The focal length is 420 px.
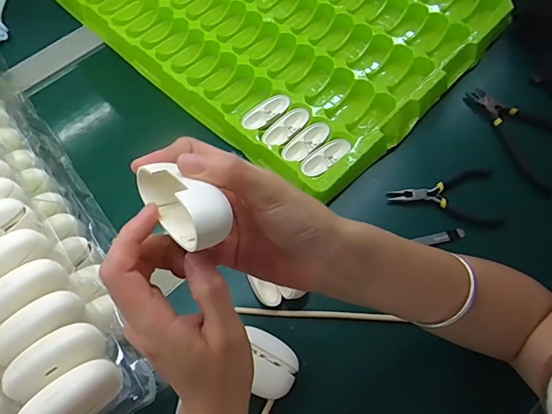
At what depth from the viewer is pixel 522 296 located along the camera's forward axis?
317 millimetres

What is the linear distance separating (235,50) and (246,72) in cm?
4.8

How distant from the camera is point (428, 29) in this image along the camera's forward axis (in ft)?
1.84

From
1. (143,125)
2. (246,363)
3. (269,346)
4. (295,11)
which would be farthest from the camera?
(143,125)

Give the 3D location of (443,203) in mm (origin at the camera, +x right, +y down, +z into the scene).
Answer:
(177, -3, 447)

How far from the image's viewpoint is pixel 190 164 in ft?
0.67

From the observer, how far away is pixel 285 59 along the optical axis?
545mm

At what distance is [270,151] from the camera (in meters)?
0.46

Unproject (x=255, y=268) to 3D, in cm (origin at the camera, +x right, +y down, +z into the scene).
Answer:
(-1.3, 3.8, 26.0)

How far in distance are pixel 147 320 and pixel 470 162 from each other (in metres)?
0.47

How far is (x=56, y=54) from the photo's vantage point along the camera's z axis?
574mm

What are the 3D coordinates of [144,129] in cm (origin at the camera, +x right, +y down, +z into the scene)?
(-33.0, -19.4, 105.2)

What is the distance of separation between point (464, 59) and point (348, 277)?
38.1 cm

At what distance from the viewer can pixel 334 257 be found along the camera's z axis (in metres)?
0.24

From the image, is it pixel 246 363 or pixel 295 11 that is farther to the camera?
pixel 295 11

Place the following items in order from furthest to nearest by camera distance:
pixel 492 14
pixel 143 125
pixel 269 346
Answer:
pixel 143 125
pixel 492 14
pixel 269 346

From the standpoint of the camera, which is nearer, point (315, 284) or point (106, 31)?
point (315, 284)

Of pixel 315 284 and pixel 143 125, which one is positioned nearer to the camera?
pixel 315 284

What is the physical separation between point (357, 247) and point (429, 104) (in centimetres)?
31.5

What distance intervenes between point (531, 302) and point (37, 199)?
416mm

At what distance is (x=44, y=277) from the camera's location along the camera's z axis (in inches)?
12.73

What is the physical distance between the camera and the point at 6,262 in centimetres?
32.2

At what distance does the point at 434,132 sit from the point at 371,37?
0.16 meters
